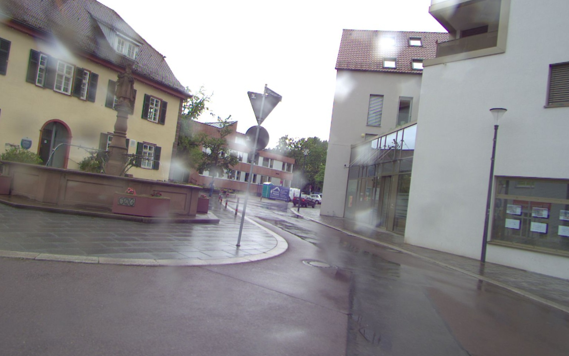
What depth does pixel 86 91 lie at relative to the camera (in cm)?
1989

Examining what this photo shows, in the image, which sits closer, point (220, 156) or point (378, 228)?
point (378, 228)

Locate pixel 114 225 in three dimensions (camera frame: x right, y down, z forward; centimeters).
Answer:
(-428, 116, 896)

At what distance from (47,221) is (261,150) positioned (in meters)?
5.85

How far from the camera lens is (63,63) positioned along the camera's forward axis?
18.6m

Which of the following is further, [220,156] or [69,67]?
[220,156]

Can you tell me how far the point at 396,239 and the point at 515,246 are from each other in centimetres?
423

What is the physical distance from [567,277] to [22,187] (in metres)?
16.2

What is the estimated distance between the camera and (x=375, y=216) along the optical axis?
21642mm

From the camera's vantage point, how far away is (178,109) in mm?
26056

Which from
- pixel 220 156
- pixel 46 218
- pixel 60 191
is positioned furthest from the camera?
pixel 220 156

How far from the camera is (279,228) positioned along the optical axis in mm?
14520

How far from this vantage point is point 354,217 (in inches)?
1096

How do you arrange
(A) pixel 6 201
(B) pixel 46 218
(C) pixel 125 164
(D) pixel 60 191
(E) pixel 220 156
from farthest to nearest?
(E) pixel 220 156 → (C) pixel 125 164 → (D) pixel 60 191 → (A) pixel 6 201 → (B) pixel 46 218

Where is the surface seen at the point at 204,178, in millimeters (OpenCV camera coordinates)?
(-12434, 79, 55880)

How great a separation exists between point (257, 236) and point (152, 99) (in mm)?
17216

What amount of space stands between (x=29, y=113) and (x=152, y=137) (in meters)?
7.85

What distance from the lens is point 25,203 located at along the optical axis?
27.9 feet

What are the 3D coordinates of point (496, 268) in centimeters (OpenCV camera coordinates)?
(699, 287, 1257)

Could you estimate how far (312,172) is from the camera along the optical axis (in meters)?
77.4

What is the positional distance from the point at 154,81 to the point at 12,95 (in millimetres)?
8293

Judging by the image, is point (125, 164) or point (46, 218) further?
point (125, 164)

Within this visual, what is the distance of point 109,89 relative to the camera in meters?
21.0
